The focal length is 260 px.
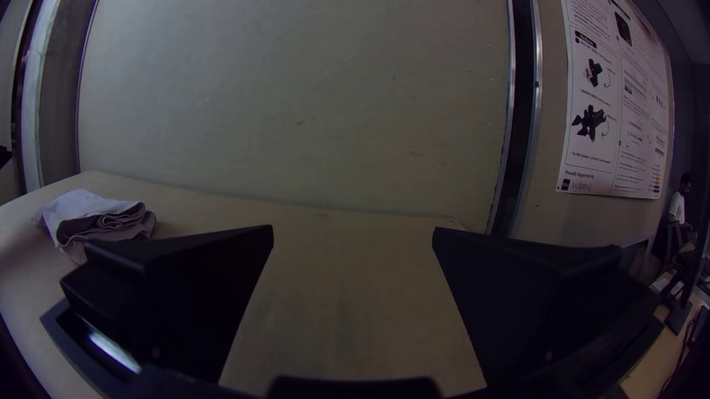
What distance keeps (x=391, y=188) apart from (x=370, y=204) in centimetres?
6.0

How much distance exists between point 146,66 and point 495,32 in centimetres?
96.9

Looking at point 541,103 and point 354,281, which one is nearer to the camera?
point 354,281

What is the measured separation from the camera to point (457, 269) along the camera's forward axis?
85mm

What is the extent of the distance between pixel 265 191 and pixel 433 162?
1.294ft

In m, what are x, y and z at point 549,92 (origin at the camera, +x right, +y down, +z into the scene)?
(0.525, -0.204, 0.509)

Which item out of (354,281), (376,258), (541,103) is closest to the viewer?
(354,281)

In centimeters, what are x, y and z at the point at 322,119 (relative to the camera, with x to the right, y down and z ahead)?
(-6.8, -10.8, 54.8)

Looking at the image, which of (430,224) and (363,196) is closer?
(430,224)

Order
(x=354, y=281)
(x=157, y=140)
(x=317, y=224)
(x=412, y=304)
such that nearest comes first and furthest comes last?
(x=412, y=304) < (x=354, y=281) < (x=317, y=224) < (x=157, y=140)

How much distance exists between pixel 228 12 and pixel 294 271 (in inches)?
24.31

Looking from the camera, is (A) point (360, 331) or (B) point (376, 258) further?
(B) point (376, 258)

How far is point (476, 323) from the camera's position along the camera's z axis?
0.220ft

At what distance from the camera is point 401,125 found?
548mm

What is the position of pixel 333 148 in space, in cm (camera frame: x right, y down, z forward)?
(-4.5, -4.5, 55.8)

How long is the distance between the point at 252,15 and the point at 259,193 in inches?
17.37

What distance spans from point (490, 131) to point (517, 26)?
0.30 meters

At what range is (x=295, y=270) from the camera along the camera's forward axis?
318 millimetres

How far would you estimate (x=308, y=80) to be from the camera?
534 mm

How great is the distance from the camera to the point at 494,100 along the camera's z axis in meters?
0.53

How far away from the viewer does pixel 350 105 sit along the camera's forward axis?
0.54 m

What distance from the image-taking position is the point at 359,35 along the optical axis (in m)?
0.51

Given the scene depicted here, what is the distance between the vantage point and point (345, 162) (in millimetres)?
563
